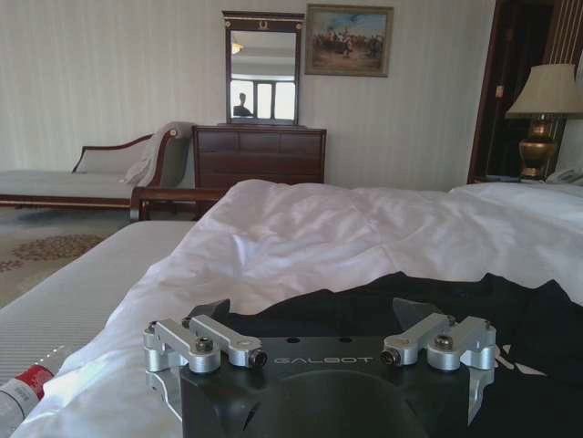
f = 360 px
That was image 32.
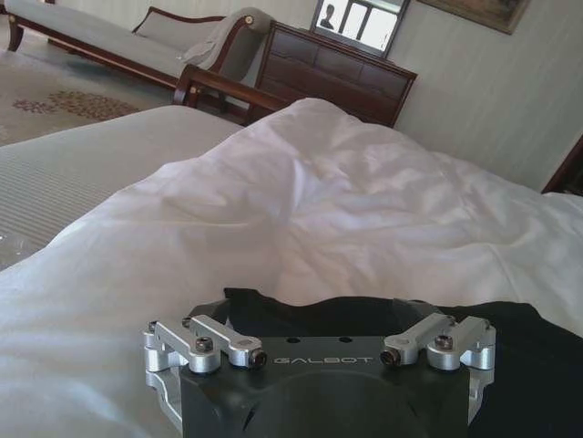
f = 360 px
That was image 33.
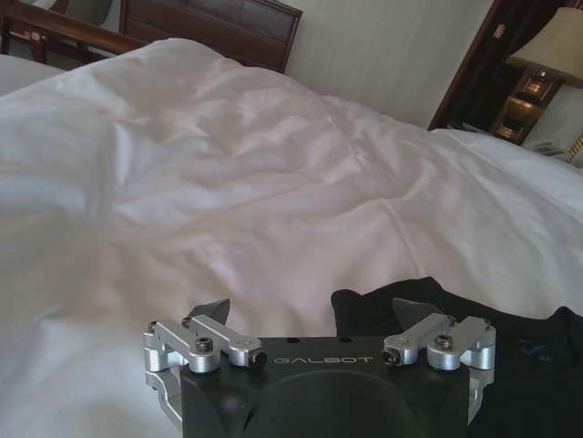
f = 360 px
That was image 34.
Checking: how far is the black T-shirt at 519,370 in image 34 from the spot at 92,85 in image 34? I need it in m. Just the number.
0.57
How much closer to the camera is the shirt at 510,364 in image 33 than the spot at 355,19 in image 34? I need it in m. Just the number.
2.65
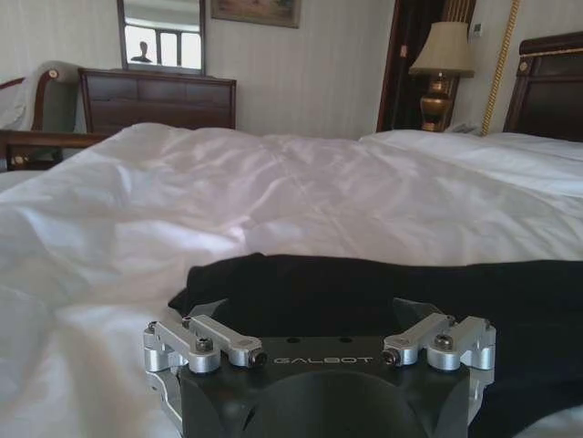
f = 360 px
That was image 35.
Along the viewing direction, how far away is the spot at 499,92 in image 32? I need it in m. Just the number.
3.40
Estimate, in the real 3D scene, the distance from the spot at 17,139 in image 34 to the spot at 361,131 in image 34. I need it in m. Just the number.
0.75
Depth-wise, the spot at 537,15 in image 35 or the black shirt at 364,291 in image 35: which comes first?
black shirt at 364,291 in image 35
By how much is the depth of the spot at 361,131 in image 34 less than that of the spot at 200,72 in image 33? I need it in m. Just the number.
0.56
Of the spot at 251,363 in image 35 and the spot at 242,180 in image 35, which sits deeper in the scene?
spot at 242,180 in image 35
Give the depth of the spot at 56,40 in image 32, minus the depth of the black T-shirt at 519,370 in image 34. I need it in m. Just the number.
3.00
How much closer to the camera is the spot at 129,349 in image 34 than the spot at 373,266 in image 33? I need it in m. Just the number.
0.25
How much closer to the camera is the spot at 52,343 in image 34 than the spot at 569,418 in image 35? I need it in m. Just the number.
0.06
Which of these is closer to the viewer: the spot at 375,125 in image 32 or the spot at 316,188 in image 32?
spot at 316,188 in image 32
